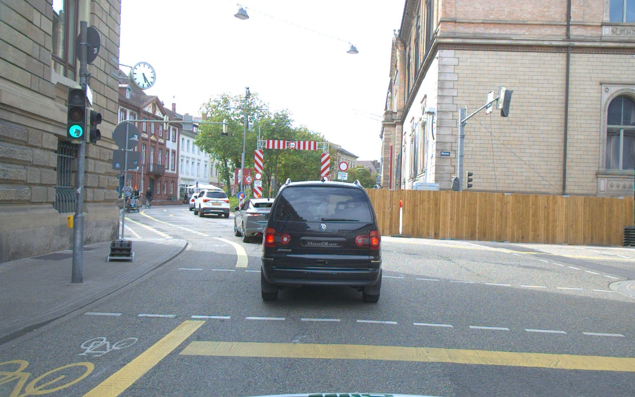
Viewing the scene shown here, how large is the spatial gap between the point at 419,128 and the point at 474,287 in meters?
28.4

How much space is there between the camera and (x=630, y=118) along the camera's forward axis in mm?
28232

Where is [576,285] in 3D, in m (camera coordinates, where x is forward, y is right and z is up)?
(10.89, 5.18, -1.74)

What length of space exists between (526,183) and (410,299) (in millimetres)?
21741

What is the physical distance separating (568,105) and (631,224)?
25.0 feet

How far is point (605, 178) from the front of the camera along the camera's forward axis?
27.8 meters

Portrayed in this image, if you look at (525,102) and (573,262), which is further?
(525,102)

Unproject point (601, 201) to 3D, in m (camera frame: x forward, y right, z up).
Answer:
(22.91, 11.96, -0.26)

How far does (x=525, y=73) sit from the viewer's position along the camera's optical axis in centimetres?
2809

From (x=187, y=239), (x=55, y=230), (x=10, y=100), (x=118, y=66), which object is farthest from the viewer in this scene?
(x=187, y=239)

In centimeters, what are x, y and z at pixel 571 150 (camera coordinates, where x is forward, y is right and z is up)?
(2801, 1307, 227)

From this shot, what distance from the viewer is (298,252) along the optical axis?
6964 mm

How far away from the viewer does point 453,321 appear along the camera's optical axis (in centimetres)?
692

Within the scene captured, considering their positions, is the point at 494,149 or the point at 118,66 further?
the point at 494,149

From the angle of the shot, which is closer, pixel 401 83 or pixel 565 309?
pixel 565 309

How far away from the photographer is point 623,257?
57.1 feet

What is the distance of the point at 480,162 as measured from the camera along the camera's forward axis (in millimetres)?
28157

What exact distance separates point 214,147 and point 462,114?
32666 millimetres

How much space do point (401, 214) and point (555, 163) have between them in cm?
1030

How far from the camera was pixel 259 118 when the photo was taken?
6004 cm

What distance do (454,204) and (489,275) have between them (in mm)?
11426

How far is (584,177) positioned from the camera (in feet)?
91.7

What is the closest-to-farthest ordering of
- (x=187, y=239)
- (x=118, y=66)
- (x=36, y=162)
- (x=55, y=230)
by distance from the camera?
(x=36, y=162) < (x=55, y=230) < (x=118, y=66) < (x=187, y=239)
